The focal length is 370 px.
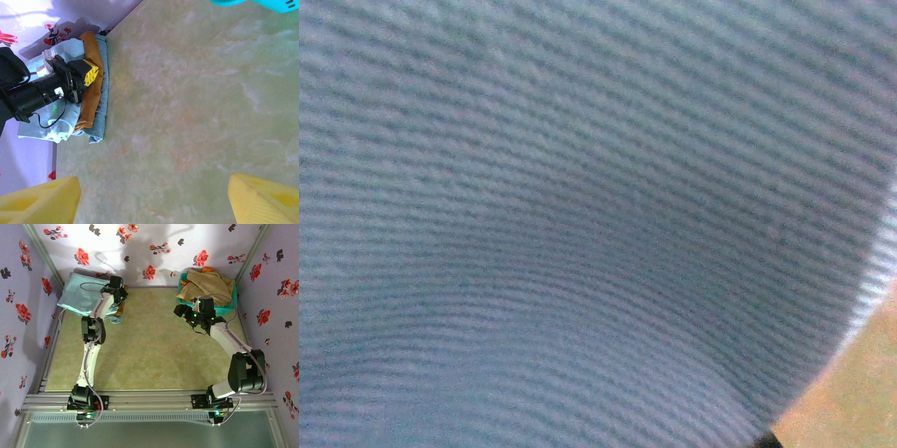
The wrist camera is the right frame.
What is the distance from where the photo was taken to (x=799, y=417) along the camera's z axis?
17.8cm

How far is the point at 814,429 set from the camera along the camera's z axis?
0.18 m

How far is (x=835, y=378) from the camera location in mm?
192

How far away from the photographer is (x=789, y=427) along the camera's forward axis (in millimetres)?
175
